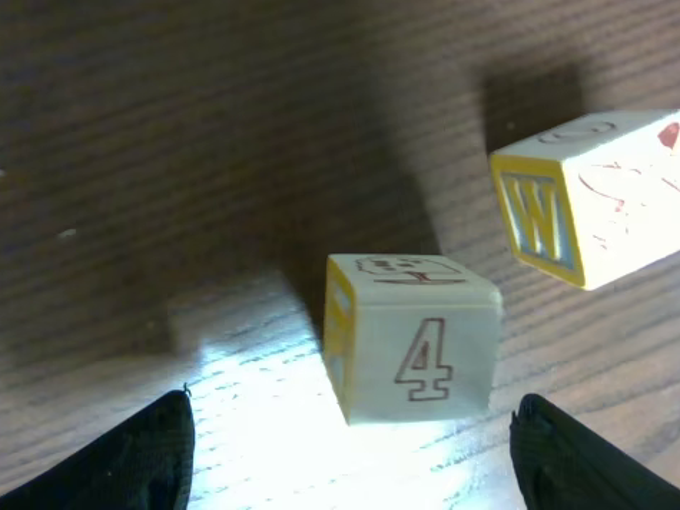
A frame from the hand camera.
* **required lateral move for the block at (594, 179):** right
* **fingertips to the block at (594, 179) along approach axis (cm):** 2
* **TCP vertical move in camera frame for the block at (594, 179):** up
